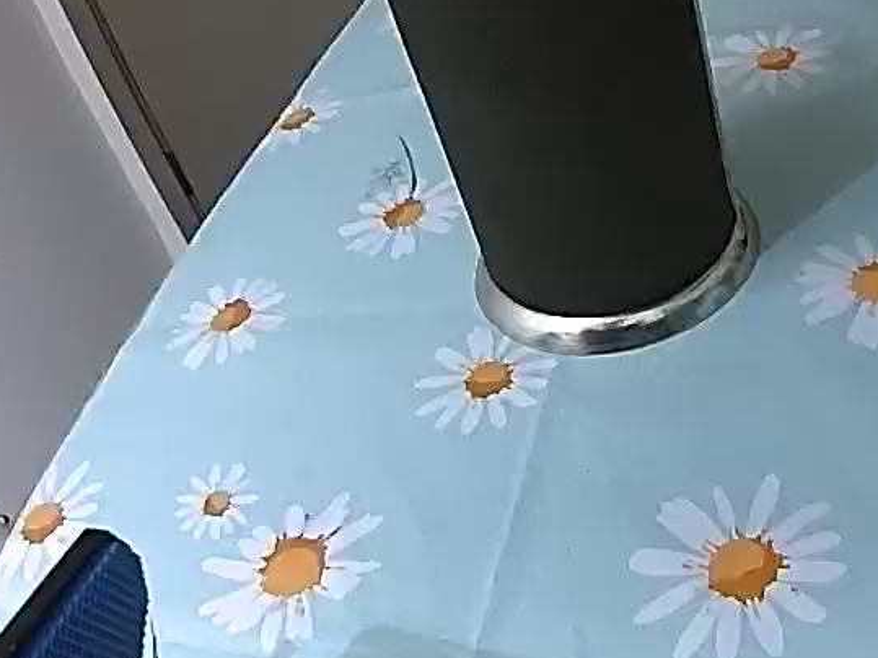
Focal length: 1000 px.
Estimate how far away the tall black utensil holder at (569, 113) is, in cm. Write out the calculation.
Physical size ≈ 9.7 cm
Opposite edges: (440, 135), (709, 77)
Apparent size = √((709 - 440)² + (135 - 77)²) = 275 px
Distance = focal length × physical size / apparent size = 1000 × 9.7 / 275 = 35.3 cm
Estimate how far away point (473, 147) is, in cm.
35.0
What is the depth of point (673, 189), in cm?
35.7
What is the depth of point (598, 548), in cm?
31.2
